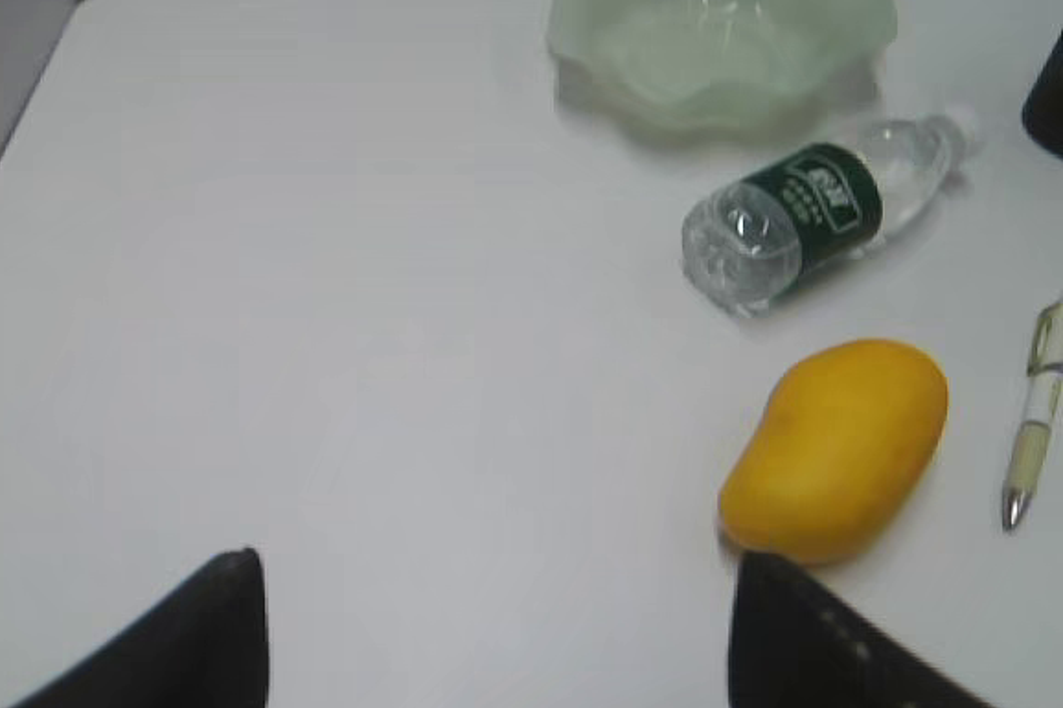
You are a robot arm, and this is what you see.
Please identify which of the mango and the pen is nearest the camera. The mango.
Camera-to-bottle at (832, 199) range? About 0.419 m.
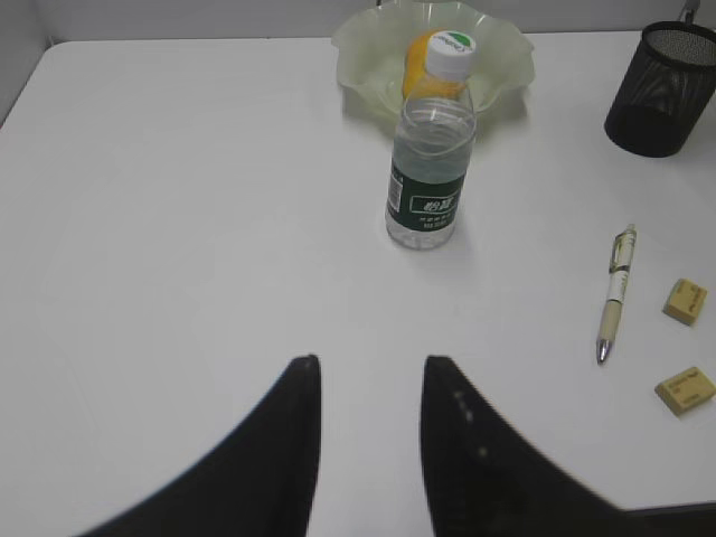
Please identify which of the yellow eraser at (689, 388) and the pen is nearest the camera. The yellow eraser.
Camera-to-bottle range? About 0.366 m.
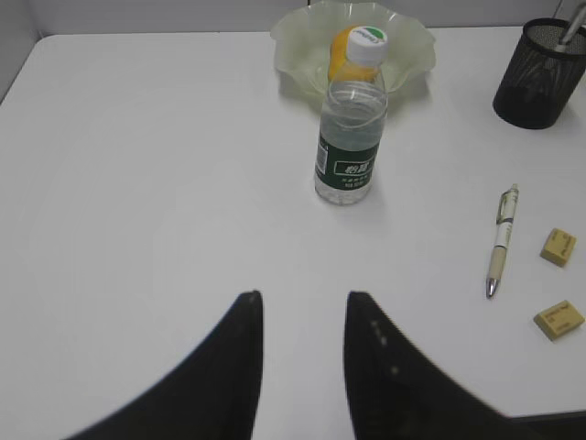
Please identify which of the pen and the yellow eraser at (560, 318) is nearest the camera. The yellow eraser.
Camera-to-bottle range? About 0.367 m.
